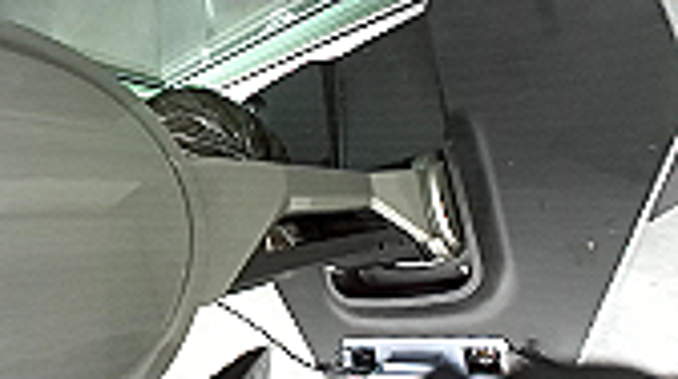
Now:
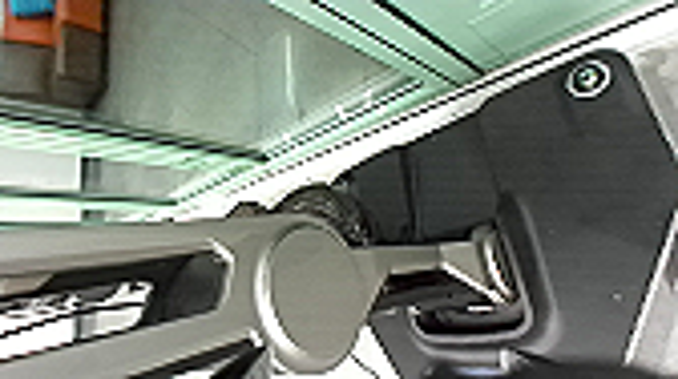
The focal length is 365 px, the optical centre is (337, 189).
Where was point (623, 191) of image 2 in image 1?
[608, 106]
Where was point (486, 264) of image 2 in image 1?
[428, 202]
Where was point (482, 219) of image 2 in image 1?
[425, 149]
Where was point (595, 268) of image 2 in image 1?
[565, 208]
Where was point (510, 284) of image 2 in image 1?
[457, 233]
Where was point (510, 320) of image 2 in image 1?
[452, 277]
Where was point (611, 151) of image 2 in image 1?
[596, 52]
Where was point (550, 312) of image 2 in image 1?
[504, 265]
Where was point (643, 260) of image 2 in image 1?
[629, 196]
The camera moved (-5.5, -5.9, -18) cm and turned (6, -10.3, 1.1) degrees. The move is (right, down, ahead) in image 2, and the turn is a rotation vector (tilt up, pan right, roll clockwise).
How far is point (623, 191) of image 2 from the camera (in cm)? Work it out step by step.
Same point in image 1: (608, 106)
Lens distortion: small
Corrected for the turn = (608, 106) rotated by (-6, 10.3, -1.1) degrees = (717, 128)
Disparity in x = 717 - 623 = 94 px
Pixels from centre = 717 - 337 = 380 px
Depth = (focal length · move right - pixels from centre · move ahead) / disparity = (365 · (-5.5) - 380 · (-18)) / 94 = (-2007.5 - (-6840)) / 94 = 4832.5 / 94 = 51.4 cm
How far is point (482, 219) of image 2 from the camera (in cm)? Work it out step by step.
Same point in image 1: (425, 149)
Lens distortion: small
Corrected for the turn = (425, 149) rotated by (-6, 10.3, -1.1) degrees = (497, 184)
Disparity in y = 184 - 219 = -35 px
Pixels from centre = 184 - 189 = -5 px
Depth = (focal length · move down - pixels from centre · move ahead) / disparity = (365 · (-5.9) - (-5) · (-18)) / (-35) = (-2153.5 - 90) / (-35) = -2243.5 / (-35) = 64.1 cm
